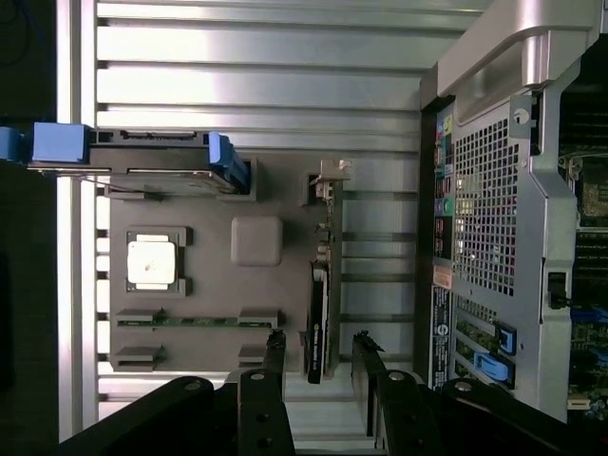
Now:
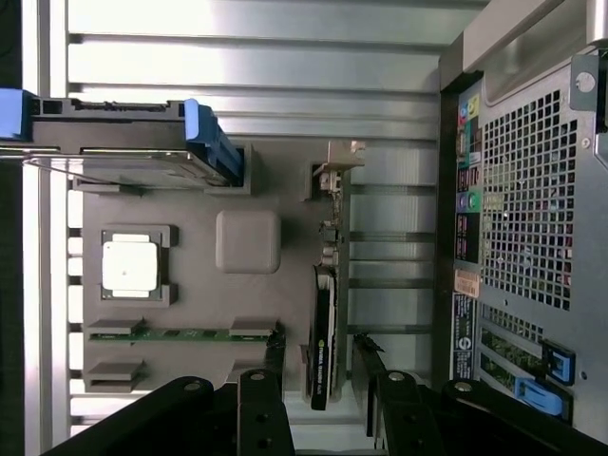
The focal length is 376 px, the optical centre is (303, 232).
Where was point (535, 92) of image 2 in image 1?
[492, 118]
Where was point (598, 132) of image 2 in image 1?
[531, 155]
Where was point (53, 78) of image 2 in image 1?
[84, 99]
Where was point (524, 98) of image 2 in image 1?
[485, 121]
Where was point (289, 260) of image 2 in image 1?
[289, 257]
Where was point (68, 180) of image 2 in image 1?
[97, 188]
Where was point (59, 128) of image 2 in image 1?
[110, 153]
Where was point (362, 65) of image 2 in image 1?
[353, 86]
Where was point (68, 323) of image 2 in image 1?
[97, 312]
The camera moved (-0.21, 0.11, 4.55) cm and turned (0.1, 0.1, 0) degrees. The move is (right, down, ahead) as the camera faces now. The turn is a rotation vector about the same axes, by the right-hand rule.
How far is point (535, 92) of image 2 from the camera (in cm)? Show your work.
Same point in image 1: (492, 118)
Lens distortion: small
With the camera's turn undone = (492, 118) rotated by (-0.1, -0.1, 0) degrees = (491, 119)
Parallax in x = 491 - 535 = -44 px
Pixels from centre = 491 - 303 = 188 px
Depth = (focal length × move right - pixels from centre × move ahead) / parallax = (376 × (-0.21) - 188 × 4.55) / (-44) = (-78.96 - 855.4) / (-44) = -934.36 / (-44) = 21.2 cm
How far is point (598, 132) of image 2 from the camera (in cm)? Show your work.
Same point in image 1: (531, 155)
Lens distortion: small
With the camera's turn undone = (531, 155) rotated by (-0.1, -0.1, 0) degrees = (530, 156)
Parallax in x = 530 - 598 = -68 px
Pixels from centre = 530 - 303 = 227 px
Depth = (focal length × move right - pixels from centre × move ahead) / parallax = (376 × (-0.21) - 227 × 4.55) / (-68) = (-78.96 - 1032.85) / (-68) = -1111.81 / (-68) = 16.4 cm
